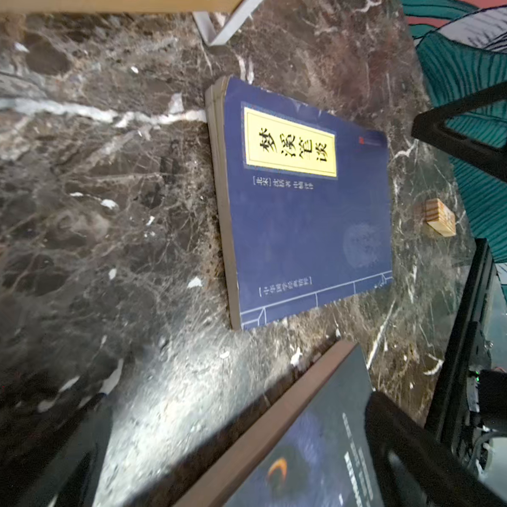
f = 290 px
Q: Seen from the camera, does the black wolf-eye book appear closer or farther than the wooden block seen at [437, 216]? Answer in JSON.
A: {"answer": "closer"}
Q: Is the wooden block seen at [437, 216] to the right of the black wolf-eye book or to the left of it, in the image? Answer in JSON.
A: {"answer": "right"}
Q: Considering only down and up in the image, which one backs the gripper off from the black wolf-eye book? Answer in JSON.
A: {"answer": "up"}
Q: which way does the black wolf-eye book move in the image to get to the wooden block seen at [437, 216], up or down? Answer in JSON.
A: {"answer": "up"}
